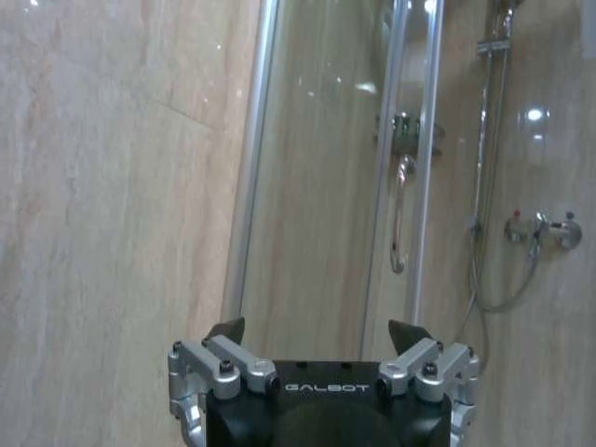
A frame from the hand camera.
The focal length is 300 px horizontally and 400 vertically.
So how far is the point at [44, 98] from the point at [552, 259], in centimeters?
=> 140.5 centimeters
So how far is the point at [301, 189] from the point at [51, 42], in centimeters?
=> 48.8 centimeters
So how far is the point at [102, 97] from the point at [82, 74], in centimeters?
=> 3.9 centimeters
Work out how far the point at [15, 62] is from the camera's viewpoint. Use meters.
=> 0.477 meters
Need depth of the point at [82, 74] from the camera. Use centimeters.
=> 53.8 centimeters
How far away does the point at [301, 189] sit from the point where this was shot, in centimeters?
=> 68.9 centimeters
